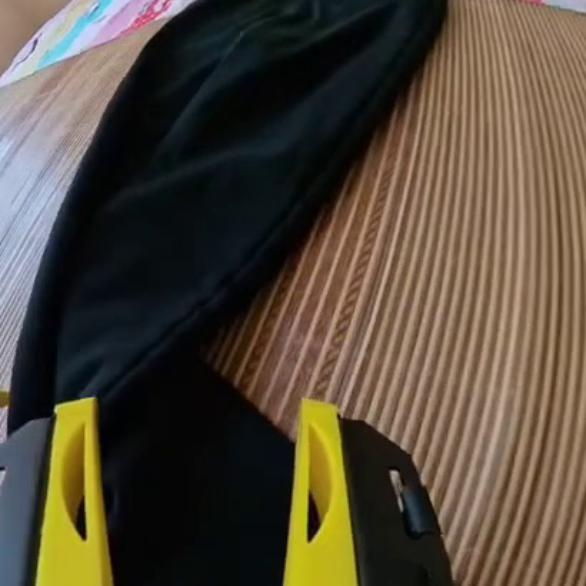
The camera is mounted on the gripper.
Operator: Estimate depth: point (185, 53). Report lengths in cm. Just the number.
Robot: 63.9
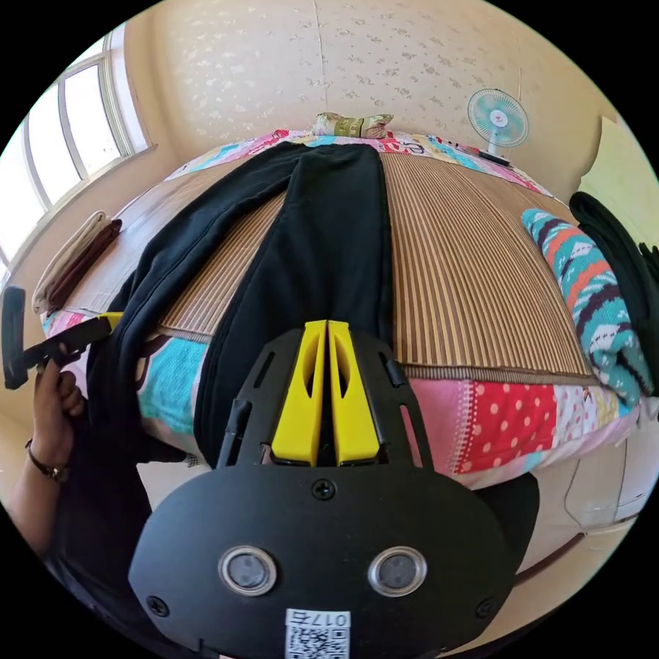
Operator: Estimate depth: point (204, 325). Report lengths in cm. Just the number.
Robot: 22.0
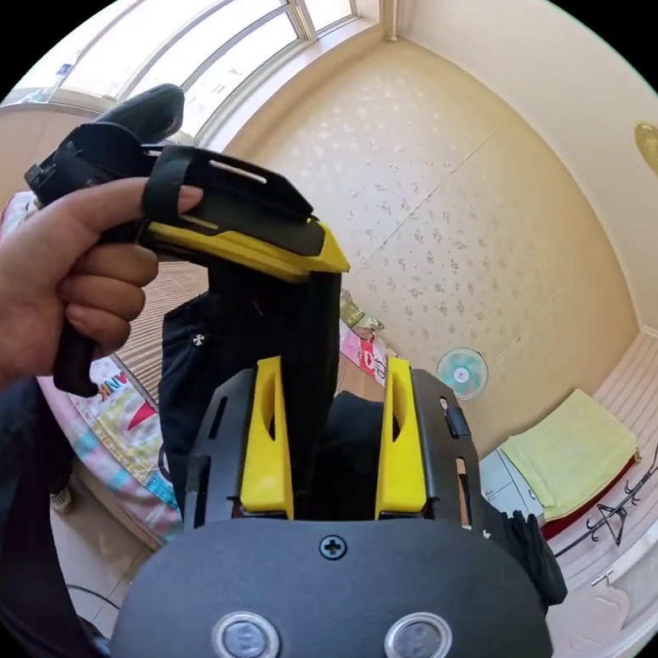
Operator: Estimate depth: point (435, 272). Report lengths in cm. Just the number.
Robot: 206.6
